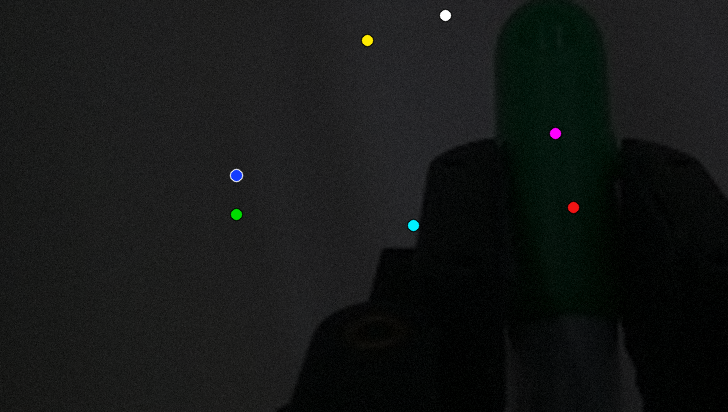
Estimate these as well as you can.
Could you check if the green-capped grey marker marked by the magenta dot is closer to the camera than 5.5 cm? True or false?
false

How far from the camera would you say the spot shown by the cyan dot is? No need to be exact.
about 23 cm

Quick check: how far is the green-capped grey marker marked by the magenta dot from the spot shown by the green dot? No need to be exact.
about 14 cm

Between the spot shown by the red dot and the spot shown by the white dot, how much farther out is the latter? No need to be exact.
about 16 cm

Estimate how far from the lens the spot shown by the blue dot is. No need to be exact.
about 23 cm

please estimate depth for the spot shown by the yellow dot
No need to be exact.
about 24 cm

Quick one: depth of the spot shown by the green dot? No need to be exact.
about 22 cm

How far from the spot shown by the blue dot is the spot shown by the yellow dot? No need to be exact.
about 6 cm

